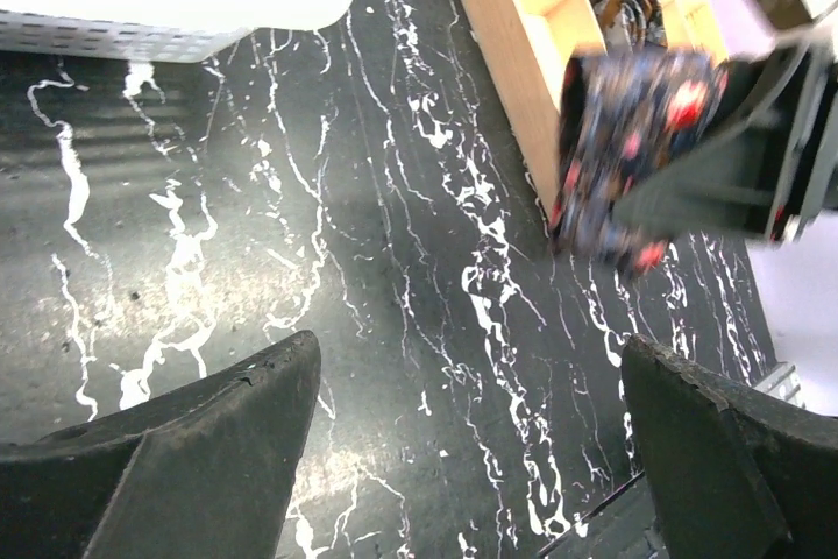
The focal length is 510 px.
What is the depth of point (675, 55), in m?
0.246
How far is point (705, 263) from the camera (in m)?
0.635
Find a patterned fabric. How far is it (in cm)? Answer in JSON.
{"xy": [641, 93], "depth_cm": 23.8}
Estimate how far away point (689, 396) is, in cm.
10.2
